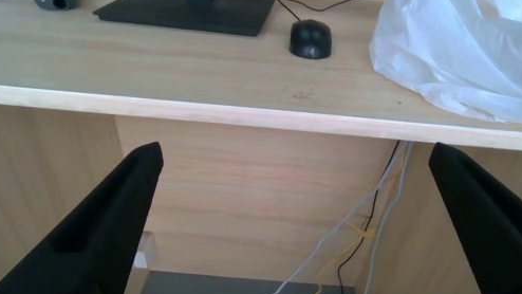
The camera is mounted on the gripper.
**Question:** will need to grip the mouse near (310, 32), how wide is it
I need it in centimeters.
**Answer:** Around 4.6 cm

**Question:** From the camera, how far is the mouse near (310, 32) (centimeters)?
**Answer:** Around 39.5 cm

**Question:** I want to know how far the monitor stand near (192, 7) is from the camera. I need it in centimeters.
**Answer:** Around 48.6 cm

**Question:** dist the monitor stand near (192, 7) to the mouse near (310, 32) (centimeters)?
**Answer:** Around 19.4 cm

